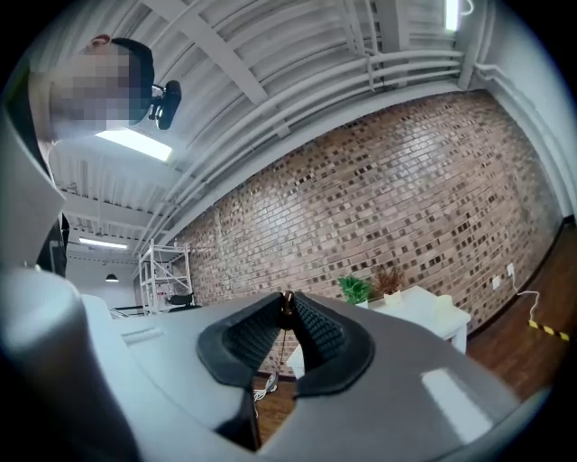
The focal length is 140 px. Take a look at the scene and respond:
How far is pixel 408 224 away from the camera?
83.0 centimetres

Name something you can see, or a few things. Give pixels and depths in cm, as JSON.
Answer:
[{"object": "spoon", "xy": [285, 312], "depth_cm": 9.5}]

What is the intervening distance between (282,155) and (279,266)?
1179 mm

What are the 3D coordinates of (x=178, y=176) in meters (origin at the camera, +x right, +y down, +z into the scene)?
(-1.707, -0.792, 1.664)

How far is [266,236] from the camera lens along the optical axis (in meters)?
1.338

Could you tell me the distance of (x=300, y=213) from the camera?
4.005 feet

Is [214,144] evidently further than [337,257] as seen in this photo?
Yes

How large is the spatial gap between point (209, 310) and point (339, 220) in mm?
1103

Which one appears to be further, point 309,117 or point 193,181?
point 193,181

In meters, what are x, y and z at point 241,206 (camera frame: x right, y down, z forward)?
(-0.580, -0.263, 1.557)

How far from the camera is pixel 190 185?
1.545m

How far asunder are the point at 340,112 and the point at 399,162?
2.886 feet

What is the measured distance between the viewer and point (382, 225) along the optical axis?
918 mm

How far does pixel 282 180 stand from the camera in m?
1.366

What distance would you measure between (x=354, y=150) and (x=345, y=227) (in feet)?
2.409

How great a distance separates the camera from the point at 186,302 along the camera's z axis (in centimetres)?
128.7

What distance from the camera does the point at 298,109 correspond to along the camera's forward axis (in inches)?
41.53

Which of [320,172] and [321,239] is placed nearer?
[321,239]
